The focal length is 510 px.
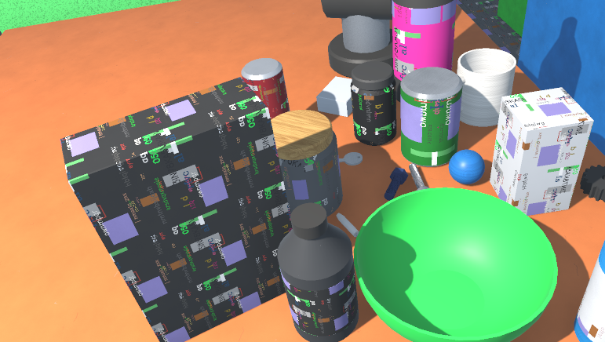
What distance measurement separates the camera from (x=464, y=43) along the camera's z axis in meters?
0.902

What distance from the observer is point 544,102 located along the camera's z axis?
0.524 meters

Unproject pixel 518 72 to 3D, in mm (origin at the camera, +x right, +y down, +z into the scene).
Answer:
(347, -158, 805)

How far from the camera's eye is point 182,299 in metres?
0.470

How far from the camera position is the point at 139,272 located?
0.430 metres

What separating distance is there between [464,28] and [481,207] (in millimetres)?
544

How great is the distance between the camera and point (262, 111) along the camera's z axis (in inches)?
15.67

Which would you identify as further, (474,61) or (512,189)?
(474,61)

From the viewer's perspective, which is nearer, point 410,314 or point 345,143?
point 410,314

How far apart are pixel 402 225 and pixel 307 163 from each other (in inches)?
4.76

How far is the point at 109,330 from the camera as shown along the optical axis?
0.527 m

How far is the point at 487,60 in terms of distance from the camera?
0.719 m

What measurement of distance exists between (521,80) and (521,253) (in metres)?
0.398

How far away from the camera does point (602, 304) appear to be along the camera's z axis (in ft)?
1.324

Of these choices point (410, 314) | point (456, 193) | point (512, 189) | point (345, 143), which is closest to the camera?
point (410, 314)

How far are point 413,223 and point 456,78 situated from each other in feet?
0.648

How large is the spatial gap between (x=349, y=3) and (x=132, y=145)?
515mm

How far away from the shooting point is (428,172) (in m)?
0.649

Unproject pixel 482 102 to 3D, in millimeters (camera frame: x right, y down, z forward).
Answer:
(245, -94, 684)

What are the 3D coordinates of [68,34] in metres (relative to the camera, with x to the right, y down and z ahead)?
(-0.538, -0.315, 1.178)

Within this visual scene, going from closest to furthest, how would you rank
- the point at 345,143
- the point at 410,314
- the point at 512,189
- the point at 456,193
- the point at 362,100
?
the point at 410,314, the point at 456,193, the point at 512,189, the point at 362,100, the point at 345,143

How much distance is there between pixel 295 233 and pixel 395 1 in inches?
16.39
